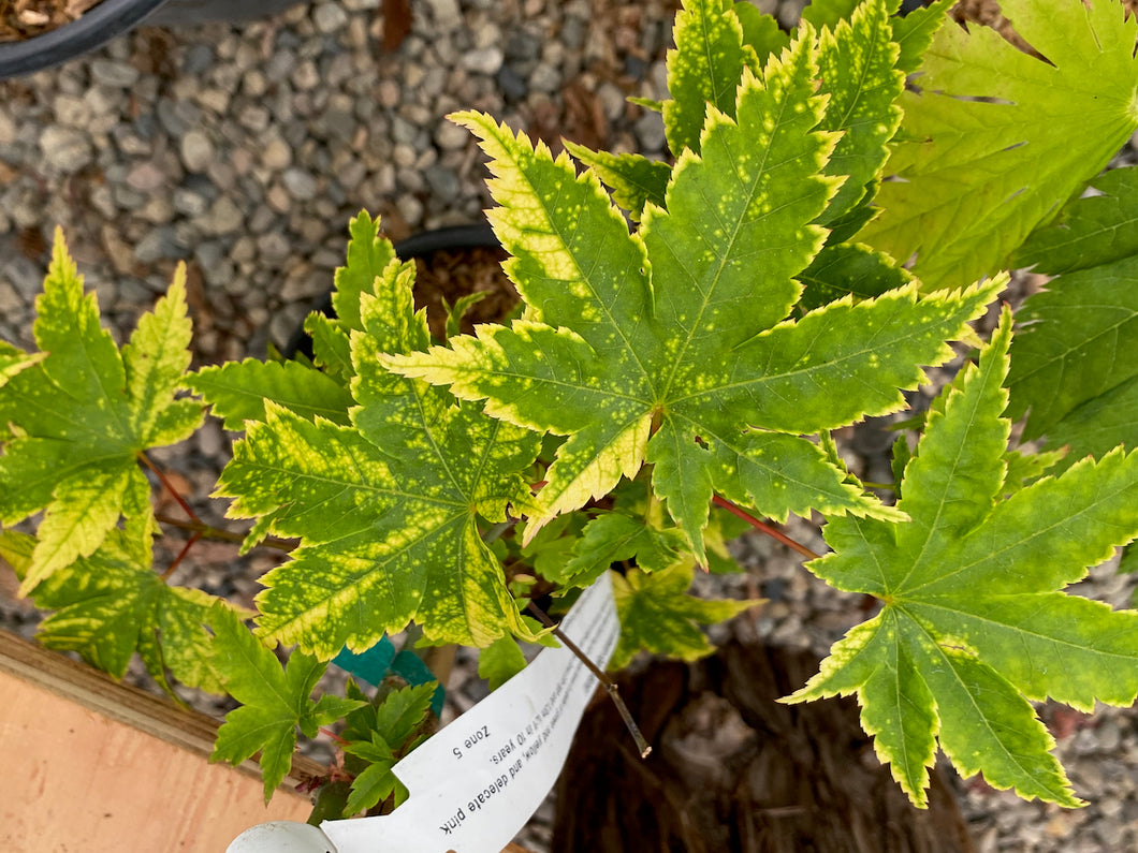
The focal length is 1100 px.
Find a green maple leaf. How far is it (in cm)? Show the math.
Position in the image: (688, 319)
Endpoints: (383, 359), (975, 314)
Size in the image = √((975 - 383)² + (359 - 314)²) = 594 px
Actual size ≈ 9.4 cm
Depth = focal length × actual size / size in the image = 1100 × 9.4 / 594 = 17.4 cm
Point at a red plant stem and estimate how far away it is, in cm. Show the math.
Position in the image: (763, 528)
Endpoints: (712, 497), (817, 557)
Size in the image = √((817 - 712)² + (557 - 497)²) = 121 px
Actual size ≈ 2.2 cm
Depth = focal length × actual size / size in the image = 1100 × 2.2 / 121 = 20.0 cm
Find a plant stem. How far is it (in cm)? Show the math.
Position in the image: (600, 678)
Endpoints: (531, 600), (651, 753)
Size in the image = √((651 - 531)² + (753 - 600)²) = 194 px
Actual size ≈ 3.6 cm
Depth = focal length × actual size / size in the image = 1100 × 3.6 / 194 = 20.4 cm
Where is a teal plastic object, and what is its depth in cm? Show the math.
Position in the image: (390, 663)
Endpoints: (340, 650), (445, 690)
Size in the image = √((445 - 340)² + (690 - 650)²) = 112 px
Actual size ≈ 2.3 cm
Depth = focal length × actual size / size in the image = 1100 × 2.3 / 112 = 22.6 cm
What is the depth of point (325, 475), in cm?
18.8
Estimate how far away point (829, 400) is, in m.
0.173
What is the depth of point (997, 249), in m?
0.230
